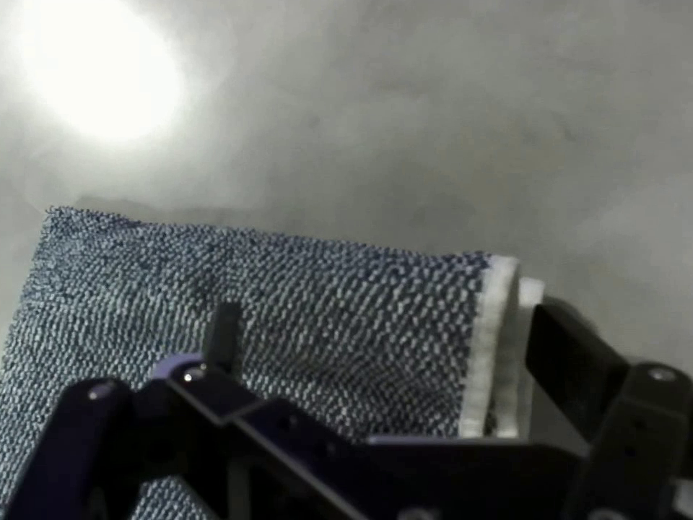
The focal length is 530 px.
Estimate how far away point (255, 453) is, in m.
0.089
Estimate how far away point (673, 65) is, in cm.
19.2
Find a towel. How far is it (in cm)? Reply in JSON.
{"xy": [384, 333], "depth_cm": 16.6}
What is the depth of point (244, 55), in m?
0.253
